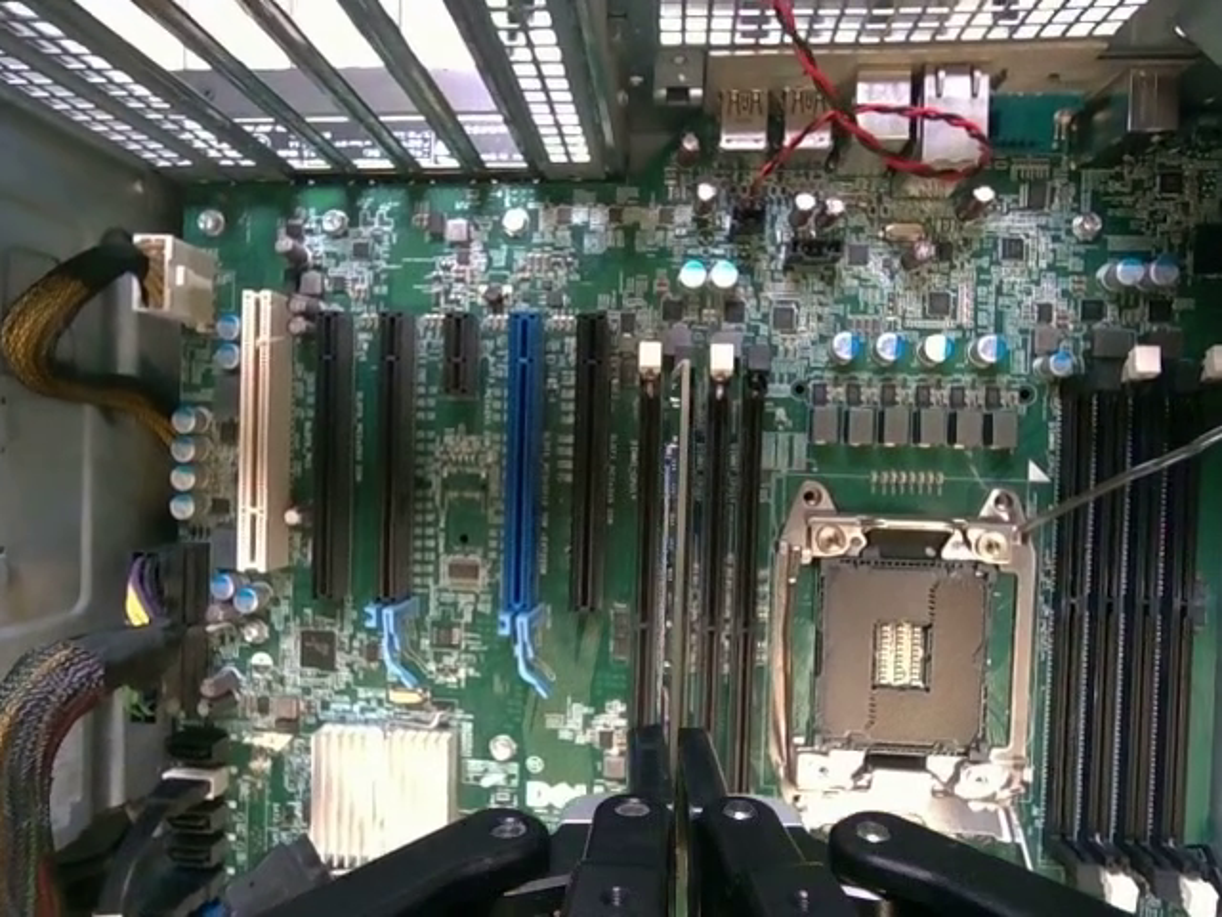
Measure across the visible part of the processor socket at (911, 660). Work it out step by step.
Real size ≈ 7.9 cm
Opposite edges: (770, 655), (1033, 666)
Size in pixels = √((1033 - 770)² + (666 - 655)²) = 263 px
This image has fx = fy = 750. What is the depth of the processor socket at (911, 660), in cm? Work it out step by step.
Depth = focal length × real size / size in pixels = 750 × 7.9 / 263 = 22.5 cm
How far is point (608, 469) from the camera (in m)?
0.234
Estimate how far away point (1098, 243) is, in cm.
22.2
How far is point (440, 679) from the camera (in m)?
0.241
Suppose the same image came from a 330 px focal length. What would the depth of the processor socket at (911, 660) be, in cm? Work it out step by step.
Depth = focal length × real size / size in pixels = 330 × 7.9 / 263 = 9.9 cm
